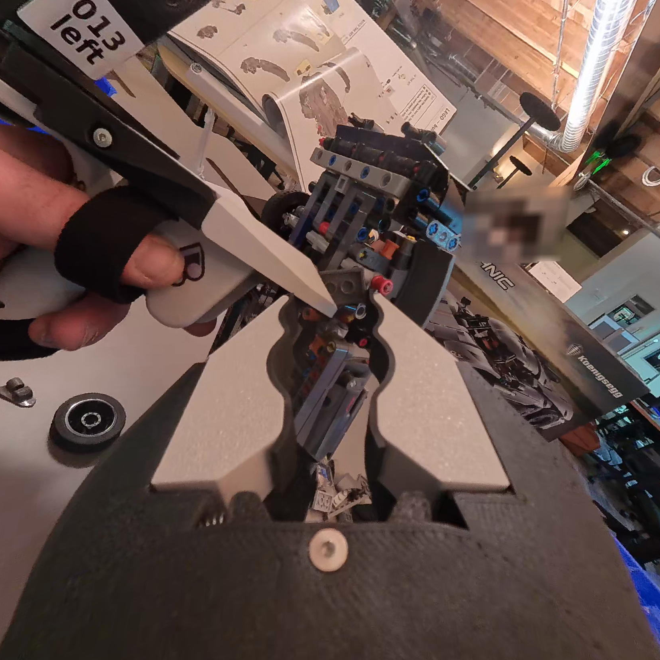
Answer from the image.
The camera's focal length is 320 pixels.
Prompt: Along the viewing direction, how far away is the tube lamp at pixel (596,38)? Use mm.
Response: 2749 mm

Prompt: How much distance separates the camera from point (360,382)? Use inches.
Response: 6.7 in

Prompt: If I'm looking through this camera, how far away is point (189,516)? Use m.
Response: 0.058 m

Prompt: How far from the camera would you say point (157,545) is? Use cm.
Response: 5.0 cm

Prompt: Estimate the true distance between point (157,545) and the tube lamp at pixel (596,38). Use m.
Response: 4.405 m

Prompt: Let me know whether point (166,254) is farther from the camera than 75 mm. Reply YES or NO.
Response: YES

